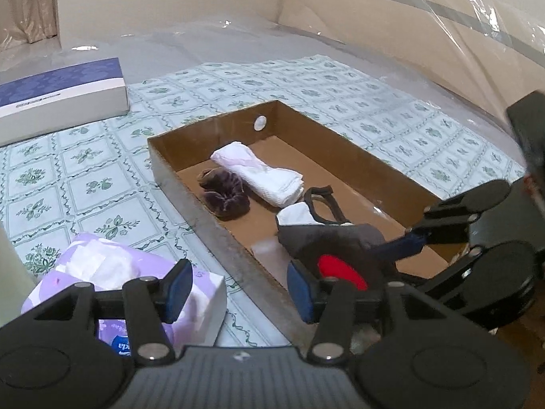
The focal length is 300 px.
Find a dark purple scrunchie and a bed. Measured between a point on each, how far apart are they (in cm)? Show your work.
Dark purple scrunchie: at (225, 196), depth: about 33.7 cm
Bed: at (50, 196), depth: about 34.3 cm
Gap in the image plane: about 24.0 cm
Depth gap = 34.3 - 33.7 = 0.6 cm
Distance = sqrt(gap in the image plane^2 + depth gap^2) = sqrt(24.0^2 + 0.6^2) = 24.0 cm
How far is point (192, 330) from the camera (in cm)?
16.6
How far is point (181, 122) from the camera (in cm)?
49.9
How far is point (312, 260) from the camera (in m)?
0.24
